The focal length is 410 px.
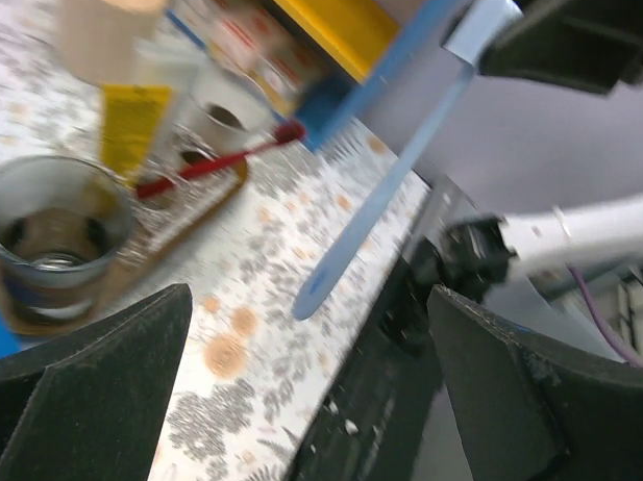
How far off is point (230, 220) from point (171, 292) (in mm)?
348

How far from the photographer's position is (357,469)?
0.406 meters

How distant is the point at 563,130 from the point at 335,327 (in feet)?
1.642

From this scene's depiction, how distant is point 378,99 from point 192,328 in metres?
0.536

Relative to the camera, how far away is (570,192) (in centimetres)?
71.5

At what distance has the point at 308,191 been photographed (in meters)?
0.567

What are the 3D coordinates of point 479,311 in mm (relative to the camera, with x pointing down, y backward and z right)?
(20, -113, 44)

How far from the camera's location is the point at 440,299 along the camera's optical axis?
13.9 centimetres

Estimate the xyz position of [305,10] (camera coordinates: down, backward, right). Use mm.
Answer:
(-285, -508, -19)

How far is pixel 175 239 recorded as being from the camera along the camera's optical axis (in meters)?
0.388

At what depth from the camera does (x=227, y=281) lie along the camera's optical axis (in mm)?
431

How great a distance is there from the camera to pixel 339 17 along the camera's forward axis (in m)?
0.546

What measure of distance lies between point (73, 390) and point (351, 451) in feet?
1.285

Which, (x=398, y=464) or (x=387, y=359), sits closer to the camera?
(x=398, y=464)

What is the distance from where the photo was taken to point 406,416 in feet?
1.544

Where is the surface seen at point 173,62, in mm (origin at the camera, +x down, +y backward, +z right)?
(-124, -284, -104)

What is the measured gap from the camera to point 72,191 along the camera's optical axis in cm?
27.2

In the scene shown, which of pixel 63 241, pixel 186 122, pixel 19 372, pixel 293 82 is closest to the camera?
pixel 19 372

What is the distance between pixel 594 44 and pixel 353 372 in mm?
377

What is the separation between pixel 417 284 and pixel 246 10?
45.0 cm

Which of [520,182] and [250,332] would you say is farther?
[520,182]

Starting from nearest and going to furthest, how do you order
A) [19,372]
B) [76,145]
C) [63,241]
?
1. [19,372]
2. [63,241]
3. [76,145]

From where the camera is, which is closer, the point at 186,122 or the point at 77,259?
the point at 77,259
